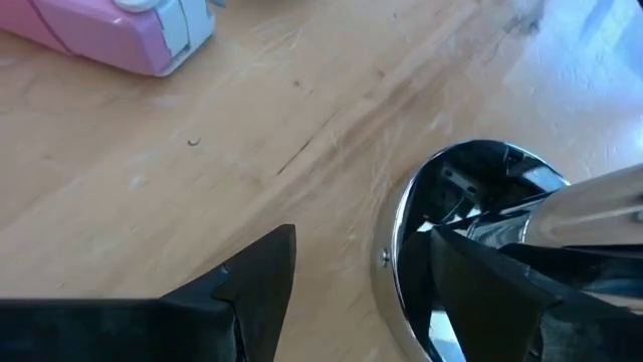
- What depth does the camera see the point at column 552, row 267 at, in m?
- 0.095 m.
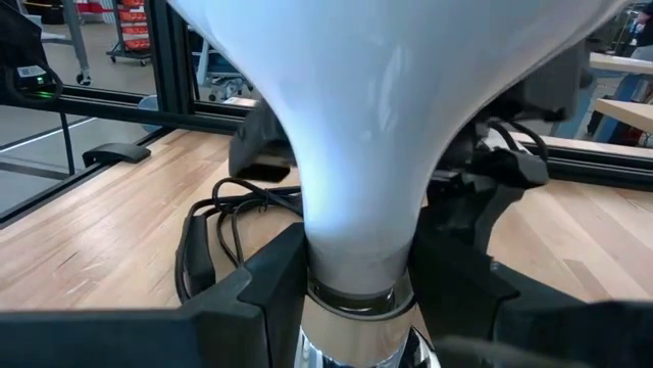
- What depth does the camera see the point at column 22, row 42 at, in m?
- 0.417 m.
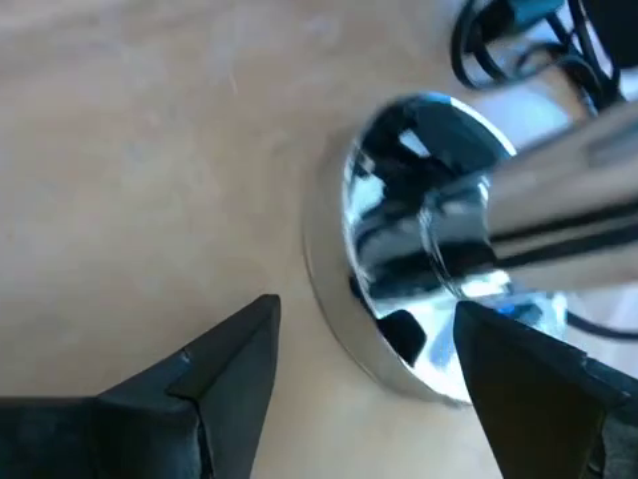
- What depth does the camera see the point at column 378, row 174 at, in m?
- 0.142 m.
